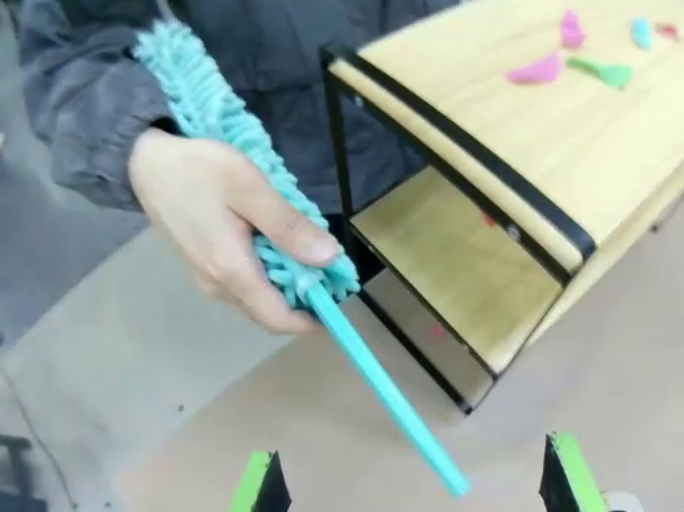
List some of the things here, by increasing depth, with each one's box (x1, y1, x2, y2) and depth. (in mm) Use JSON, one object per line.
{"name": "green scrap", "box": [565, 57, 633, 90], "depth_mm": 279}
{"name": "pink scrap", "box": [506, 51, 563, 84], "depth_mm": 280}
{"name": "pink scrap", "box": [560, 9, 585, 49], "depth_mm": 297}
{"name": "blue scrap", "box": [631, 17, 652, 50], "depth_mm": 305}

